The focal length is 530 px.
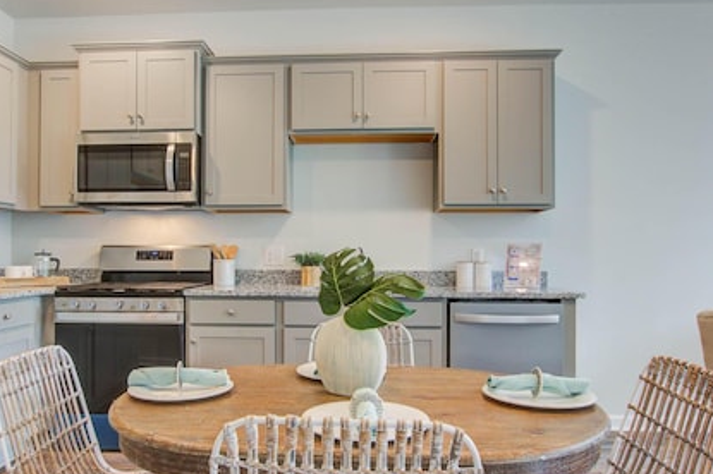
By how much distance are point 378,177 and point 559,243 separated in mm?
1271

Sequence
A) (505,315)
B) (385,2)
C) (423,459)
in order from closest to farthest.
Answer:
1. (423,459)
2. (505,315)
3. (385,2)

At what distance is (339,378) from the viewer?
1.39 metres

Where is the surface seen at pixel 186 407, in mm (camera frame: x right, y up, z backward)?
(-426, -428, -1287)

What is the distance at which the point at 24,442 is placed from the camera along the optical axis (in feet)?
4.20

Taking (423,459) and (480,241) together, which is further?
(480,241)

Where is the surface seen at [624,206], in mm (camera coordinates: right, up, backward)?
(1754, 191, -3638)

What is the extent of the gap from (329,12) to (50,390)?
299 centimetres

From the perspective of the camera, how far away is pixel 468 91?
3.26 metres

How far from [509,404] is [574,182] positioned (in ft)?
8.59

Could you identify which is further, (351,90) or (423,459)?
(351,90)

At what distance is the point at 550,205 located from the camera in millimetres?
3265

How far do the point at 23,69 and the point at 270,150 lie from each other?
66.3 inches

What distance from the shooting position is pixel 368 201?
3.60 meters

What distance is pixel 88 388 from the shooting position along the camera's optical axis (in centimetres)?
293

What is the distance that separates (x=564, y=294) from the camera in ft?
9.78

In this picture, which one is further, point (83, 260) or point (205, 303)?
point (83, 260)

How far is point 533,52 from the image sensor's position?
3.26 metres

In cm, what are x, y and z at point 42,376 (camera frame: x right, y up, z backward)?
(-90, -40, -145)

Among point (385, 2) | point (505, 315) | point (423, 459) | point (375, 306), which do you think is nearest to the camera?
point (423, 459)

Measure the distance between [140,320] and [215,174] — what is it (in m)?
0.98

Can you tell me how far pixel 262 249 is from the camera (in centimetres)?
358

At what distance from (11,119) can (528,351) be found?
338 cm
